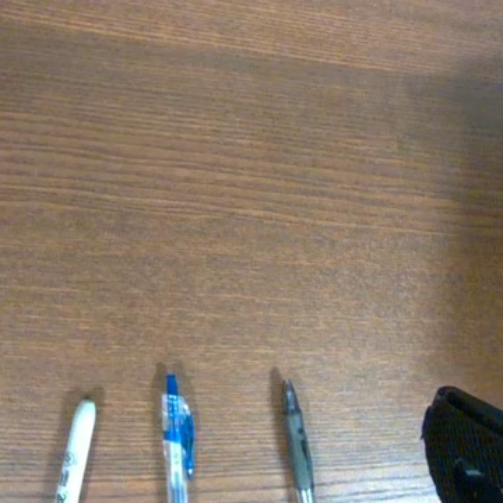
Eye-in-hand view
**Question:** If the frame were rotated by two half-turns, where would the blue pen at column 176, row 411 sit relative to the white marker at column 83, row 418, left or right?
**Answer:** right

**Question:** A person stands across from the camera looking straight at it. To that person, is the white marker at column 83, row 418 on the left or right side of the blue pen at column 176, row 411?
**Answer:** right

